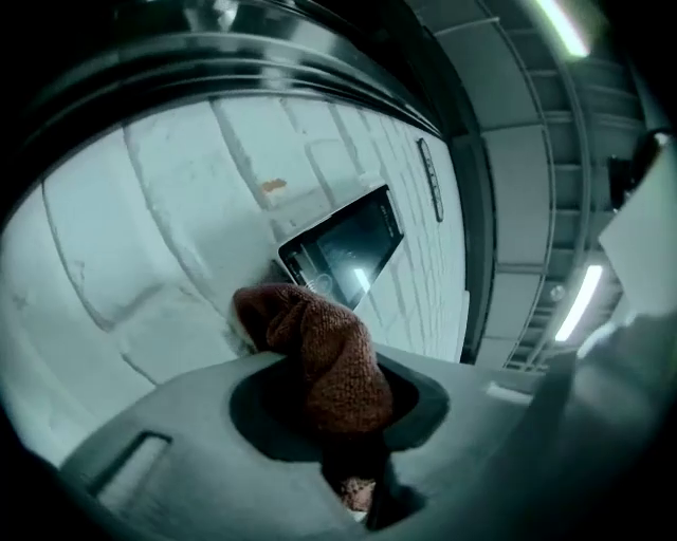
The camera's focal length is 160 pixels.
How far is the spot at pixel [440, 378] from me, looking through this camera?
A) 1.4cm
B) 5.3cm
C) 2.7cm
B)
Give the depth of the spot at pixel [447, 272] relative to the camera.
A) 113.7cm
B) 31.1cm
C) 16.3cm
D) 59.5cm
D)
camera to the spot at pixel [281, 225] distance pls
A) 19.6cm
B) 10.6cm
B)
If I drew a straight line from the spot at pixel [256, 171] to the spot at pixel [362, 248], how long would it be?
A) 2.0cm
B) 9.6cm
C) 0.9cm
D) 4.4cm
B)
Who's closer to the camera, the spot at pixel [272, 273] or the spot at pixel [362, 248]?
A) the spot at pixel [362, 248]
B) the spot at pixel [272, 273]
B)
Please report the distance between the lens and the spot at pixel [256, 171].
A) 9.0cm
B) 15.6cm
A)
